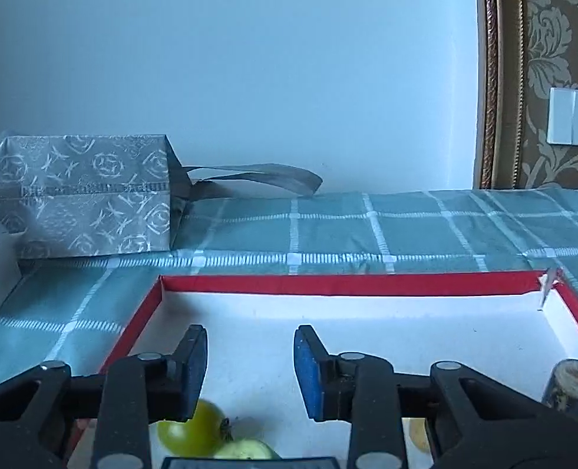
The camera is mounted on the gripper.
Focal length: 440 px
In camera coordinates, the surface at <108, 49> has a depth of 63 centimeters.
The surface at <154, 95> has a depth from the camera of 66 centimeters.
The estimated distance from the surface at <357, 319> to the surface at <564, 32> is 57 centimeters.
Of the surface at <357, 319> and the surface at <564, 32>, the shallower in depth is the surface at <357, 319>.
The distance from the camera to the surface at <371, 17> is 61 centimeters.
